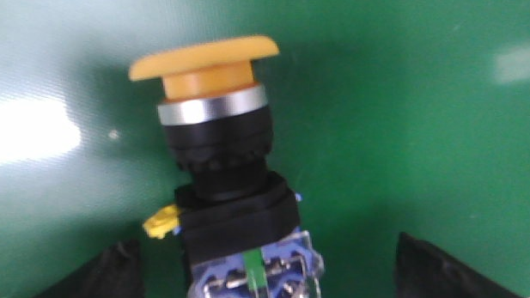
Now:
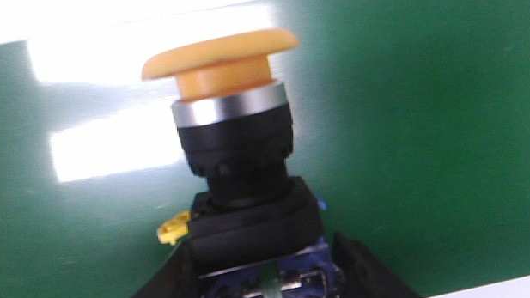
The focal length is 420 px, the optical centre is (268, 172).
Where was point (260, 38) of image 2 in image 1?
moved
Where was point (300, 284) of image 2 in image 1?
moved
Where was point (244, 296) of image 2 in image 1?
moved
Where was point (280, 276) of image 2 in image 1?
moved
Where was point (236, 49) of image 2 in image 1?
moved
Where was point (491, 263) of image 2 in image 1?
out of view
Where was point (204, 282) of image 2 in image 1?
on the gripper
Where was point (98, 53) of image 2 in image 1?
out of view
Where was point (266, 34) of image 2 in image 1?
moved
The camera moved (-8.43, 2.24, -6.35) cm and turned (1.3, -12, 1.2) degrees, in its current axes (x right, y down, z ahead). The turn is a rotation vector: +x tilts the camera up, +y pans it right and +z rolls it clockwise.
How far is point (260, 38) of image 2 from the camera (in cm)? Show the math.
Match in image 1: it moved, so can't triangulate
Depth by eye ≈ 10.0 cm
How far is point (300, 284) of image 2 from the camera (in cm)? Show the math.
Match in image 1: it moved, so can't triangulate
Depth by eye ≈ 11.3 cm
